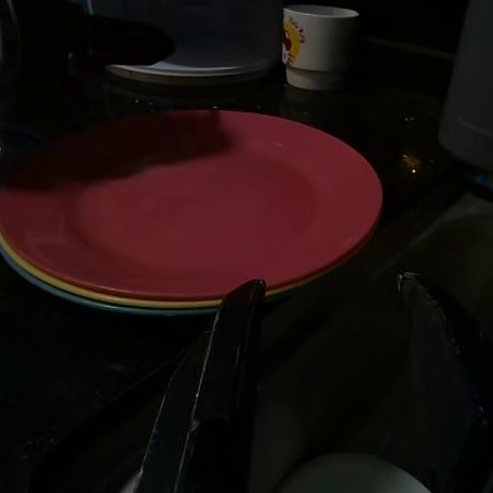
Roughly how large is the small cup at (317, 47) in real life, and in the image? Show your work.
Physical size ~ 9.8 cm
Edge pixels: (314, 88), (321, 6)
Apparent size = sqrt((321 - 314)**2 + (88 - 6)**2) = 82 px
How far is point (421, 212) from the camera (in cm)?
32.3
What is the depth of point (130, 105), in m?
0.42
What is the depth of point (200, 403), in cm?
6.9
